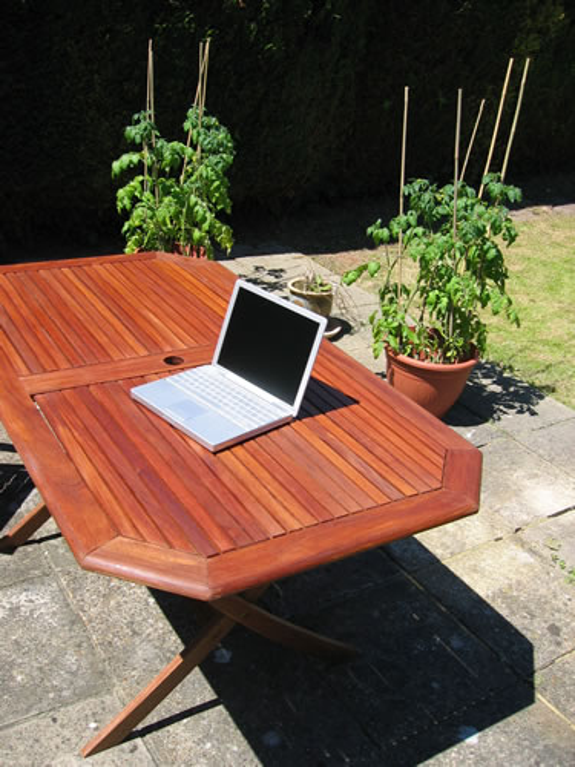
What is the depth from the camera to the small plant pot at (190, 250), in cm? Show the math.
Edge pixels: (172, 247), (206, 253)
Physical span parallel to the image plane ≈ 24.3 cm
Span in pixels = √((206 - 172)² + (253 - 247)²) = 35 px
Focal length ≈ 780 px
Distance from the camera = focal length · physical span / span in pixels = 780 · 24.3 / 35 = 541.5 cm
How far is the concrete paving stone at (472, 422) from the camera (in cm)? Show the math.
Edge pixels: (450, 410), (492, 441)
Physical span parallel to the image plane ≈ 34.0 cm
Span in pixels = √((492 - 450)² + (441 - 410)²) = 52 px
Distance from the camera = focal length · physical span / span in pixels = 780 · 34.0 / 52 = 510.0 cm
